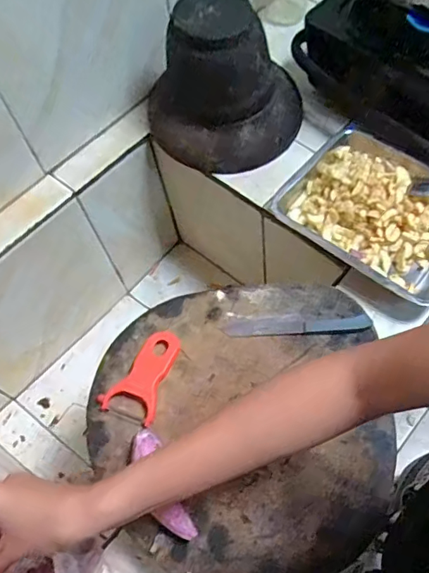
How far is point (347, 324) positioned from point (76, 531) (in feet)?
1.251

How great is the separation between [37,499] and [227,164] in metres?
0.588

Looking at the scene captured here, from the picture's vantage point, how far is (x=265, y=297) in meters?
0.616

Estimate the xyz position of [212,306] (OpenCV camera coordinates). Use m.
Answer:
(0.002, 0.031, 0.616)

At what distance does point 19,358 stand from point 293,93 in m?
0.642

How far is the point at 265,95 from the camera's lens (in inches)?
30.47

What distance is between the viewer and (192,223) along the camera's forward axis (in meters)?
0.984

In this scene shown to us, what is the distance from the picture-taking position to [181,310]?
61.8 cm

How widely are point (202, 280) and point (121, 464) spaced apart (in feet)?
1.842

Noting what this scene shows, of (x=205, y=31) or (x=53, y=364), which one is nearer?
(x=205, y=31)

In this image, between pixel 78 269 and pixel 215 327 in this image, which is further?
pixel 78 269

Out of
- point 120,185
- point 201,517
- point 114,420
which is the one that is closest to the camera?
point 201,517

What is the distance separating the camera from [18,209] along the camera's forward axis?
0.806 meters

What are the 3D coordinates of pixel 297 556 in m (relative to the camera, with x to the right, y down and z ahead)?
(0.085, 0.280, 0.450)

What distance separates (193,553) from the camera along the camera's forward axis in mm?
460

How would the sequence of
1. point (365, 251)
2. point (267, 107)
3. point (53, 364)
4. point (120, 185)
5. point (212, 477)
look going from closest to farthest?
point (212, 477) → point (365, 251) → point (267, 107) → point (120, 185) → point (53, 364)

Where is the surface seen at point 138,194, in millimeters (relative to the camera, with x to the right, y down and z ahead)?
(-124, -148, 928)

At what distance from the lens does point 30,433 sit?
90.3 cm

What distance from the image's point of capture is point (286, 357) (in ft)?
1.874

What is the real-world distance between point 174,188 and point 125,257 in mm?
157

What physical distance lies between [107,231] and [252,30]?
1.271 ft

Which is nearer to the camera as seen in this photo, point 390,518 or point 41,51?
point 390,518

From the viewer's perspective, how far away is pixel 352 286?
688 mm
